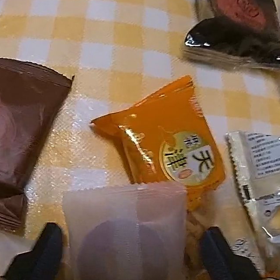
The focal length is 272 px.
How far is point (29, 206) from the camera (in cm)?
11.8
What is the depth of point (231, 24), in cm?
13.3
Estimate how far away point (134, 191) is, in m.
0.105
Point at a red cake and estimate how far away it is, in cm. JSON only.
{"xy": [240, 22], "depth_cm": 13.5}
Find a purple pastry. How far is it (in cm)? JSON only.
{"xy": [126, 249], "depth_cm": 10.1}
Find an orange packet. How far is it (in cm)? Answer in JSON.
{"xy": [165, 140], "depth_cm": 12.3}
